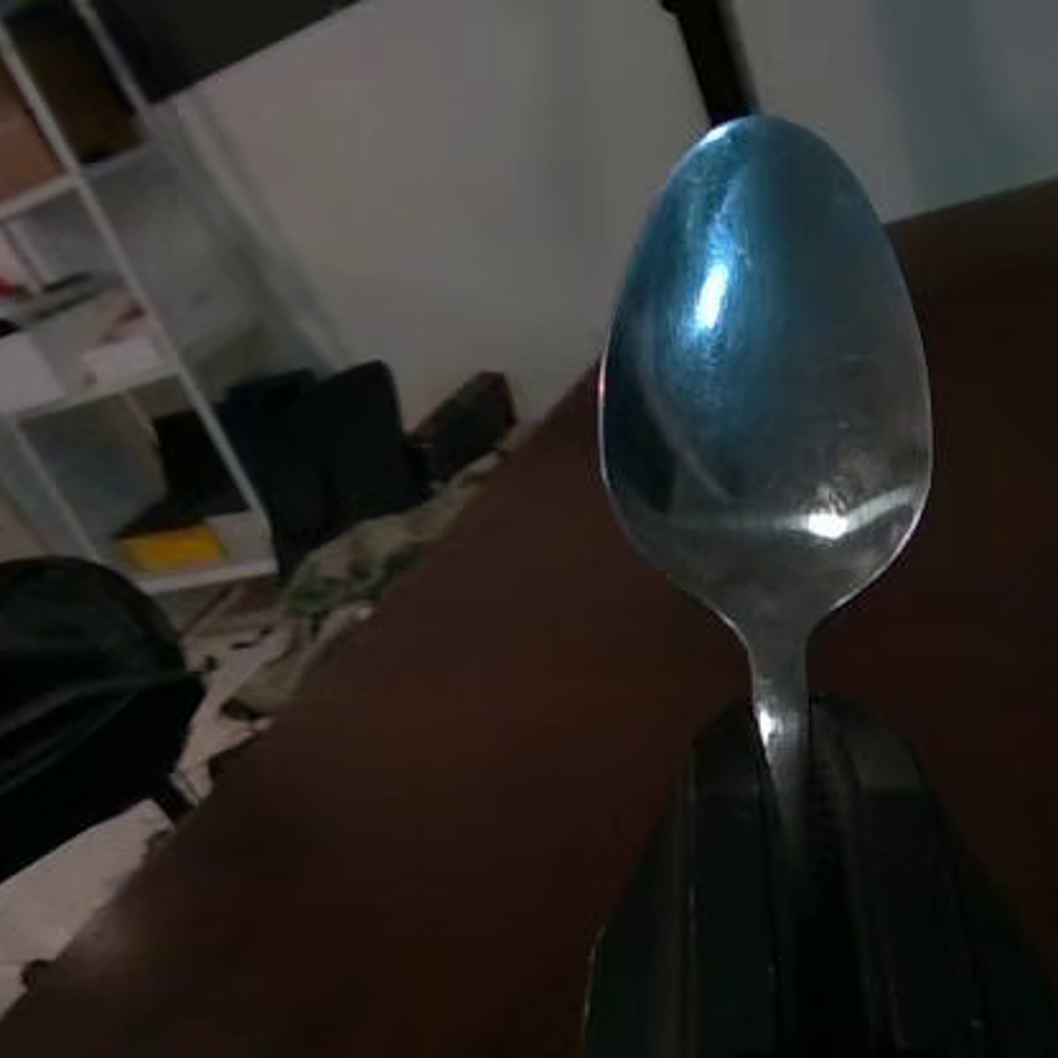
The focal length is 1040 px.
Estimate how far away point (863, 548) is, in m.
0.12
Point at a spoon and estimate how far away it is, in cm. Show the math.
Location: (766, 420)
Endpoints: (614, 509), (919, 509)
Size in the image = 919 - 614 = 305 px
Physical size ≈ 3.7 cm
Depth = focal length × physical size / size in the image = 1040 × 3.7 / 305 = 12.6 cm
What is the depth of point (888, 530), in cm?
12.1
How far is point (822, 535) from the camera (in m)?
0.12
